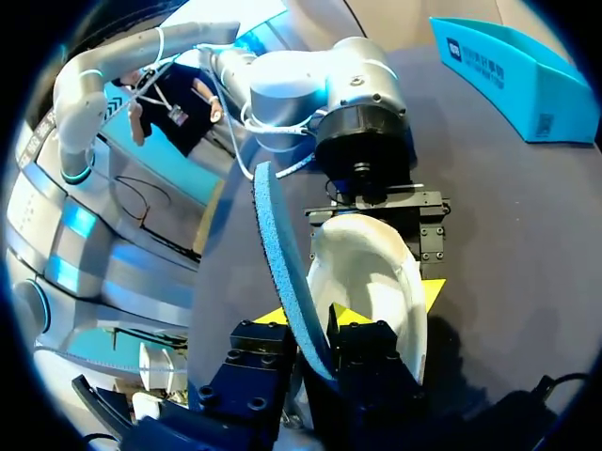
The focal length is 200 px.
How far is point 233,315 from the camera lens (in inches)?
10.67

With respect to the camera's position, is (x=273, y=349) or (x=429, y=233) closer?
(x=273, y=349)

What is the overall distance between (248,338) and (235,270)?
0.259 m

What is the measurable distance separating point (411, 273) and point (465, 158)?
21.1 cm

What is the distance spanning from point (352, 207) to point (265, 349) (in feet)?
0.435

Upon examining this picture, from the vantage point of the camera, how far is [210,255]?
36.9 centimetres

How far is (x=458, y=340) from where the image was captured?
0.127m

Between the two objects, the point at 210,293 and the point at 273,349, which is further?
the point at 210,293

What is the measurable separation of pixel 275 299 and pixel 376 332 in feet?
0.623

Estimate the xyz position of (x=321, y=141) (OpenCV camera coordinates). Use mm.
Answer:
(5, -59, 121)

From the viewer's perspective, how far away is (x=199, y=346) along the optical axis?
11.00 inches

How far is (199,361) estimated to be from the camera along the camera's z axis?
0.264 meters

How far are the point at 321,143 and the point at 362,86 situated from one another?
107 mm

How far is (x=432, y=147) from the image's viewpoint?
226 mm

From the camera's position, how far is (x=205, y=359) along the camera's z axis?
0.260m

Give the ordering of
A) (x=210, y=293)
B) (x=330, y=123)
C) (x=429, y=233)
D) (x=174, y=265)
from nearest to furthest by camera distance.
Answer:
(x=330, y=123) < (x=429, y=233) < (x=210, y=293) < (x=174, y=265)

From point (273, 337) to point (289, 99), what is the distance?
0.830ft

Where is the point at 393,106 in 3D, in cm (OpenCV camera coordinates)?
(8.0, -12.6, 16.0)

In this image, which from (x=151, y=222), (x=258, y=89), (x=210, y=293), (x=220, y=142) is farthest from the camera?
(x=151, y=222)

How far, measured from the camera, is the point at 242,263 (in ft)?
1.013

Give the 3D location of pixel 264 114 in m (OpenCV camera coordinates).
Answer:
(-0.071, -0.168, 0.243)

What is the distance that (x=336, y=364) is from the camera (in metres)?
0.070

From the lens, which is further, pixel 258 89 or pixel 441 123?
pixel 441 123
